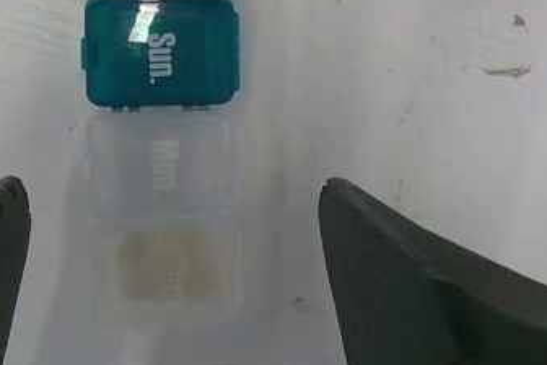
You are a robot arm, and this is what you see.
Input: would 50 millimeters of forward travel leave the gripper short of the teal-blue cube near 152,49
Output: Nope
Input: Is my end effector aligned on the teal-blue cube near 152,49 inside 30 millimeters?
Output: Yep
